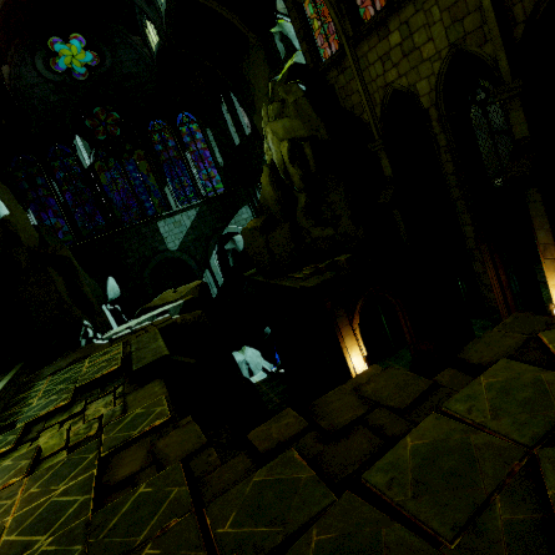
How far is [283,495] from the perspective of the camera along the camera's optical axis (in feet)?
13.8

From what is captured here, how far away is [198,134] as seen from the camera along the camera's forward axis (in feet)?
186

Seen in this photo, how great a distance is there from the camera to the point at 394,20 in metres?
12.2

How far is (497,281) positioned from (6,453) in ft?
46.1

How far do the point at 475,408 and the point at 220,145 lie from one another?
97.1 ft

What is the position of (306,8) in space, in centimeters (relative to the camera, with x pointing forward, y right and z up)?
(1630, 125, 1170)

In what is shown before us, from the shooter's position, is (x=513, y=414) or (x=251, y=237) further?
(x=251, y=237)

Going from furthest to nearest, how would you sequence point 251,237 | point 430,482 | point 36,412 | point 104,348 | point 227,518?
1. point 251,237
2. point 104,348
3. point 36,412
4. point 227,518
5. point 430,482

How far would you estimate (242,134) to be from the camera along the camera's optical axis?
28022 mm

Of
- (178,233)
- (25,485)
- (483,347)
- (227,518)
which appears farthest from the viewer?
(178,233)

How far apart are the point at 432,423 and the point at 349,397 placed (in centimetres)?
139

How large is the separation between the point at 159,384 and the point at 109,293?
20.0 metres

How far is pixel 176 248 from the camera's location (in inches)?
1180

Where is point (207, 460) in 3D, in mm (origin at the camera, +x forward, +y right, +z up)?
(5647, -903, -2409)

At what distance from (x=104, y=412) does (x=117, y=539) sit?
16.1 ft

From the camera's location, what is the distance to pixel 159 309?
17.4m

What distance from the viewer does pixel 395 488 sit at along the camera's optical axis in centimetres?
369

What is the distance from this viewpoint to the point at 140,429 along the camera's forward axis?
7.12 meters

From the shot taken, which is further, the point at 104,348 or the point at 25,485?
the point at 104,348

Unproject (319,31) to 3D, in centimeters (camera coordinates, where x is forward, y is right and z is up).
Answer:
(2016, 227, 1317)

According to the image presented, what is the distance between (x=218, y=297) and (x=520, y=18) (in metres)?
25.9

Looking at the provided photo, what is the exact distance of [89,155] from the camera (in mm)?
27890
